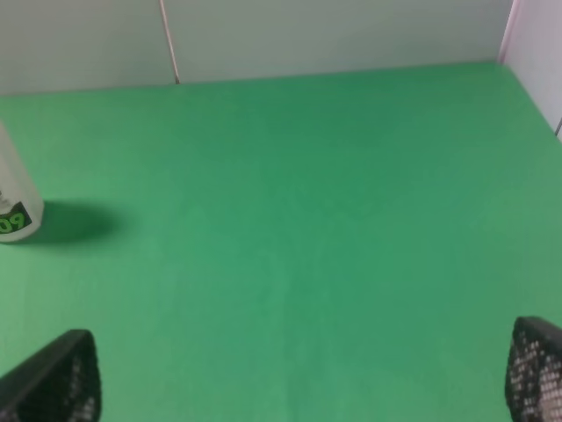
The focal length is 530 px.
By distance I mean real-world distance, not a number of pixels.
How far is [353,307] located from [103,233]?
23.9 centimetres

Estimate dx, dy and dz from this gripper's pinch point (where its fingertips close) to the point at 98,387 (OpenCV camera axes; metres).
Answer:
(-0.045, 0.008, 0.001)

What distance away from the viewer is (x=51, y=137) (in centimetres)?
59.7

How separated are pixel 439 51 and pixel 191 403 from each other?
0.535 metres

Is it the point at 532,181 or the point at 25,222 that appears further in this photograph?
the point at 532,181

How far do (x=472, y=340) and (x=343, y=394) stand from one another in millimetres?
110

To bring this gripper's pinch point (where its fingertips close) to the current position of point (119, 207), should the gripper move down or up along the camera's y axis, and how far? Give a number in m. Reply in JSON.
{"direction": "up", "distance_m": 0.039}

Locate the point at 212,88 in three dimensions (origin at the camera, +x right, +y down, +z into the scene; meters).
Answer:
(-0.083, -0.160, 0.669)

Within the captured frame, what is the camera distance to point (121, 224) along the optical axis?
500 millimetres

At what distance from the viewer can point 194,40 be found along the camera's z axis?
2.098 feet

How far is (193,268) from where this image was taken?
462 mm

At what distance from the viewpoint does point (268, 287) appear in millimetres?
446

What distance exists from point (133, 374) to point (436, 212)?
306 mm

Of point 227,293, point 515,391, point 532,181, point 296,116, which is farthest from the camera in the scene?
point 296,116

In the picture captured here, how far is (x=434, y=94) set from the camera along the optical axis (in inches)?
25.54

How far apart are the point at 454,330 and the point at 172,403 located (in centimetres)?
21.8

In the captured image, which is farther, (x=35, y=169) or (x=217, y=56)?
(x=217, y=56)

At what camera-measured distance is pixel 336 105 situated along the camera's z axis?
638 mm

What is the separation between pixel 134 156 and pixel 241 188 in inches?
5.08

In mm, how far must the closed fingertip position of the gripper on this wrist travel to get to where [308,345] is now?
295

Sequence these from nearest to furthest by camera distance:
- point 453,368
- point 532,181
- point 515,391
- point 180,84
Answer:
point 515,391
point 453,368
point 532,181
point 180,84

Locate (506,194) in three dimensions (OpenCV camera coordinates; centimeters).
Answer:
(22.2, -2.0, 52.1)

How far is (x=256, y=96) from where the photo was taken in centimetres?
65.4

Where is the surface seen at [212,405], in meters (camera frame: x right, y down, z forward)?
(-0.047, 0.134, 0.374)

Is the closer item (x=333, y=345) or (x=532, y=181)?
(x=333, y=345)

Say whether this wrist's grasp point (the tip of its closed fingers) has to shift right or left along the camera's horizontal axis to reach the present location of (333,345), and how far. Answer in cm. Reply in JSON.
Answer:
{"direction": "right", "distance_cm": 3.7}

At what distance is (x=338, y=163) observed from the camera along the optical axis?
0.562m
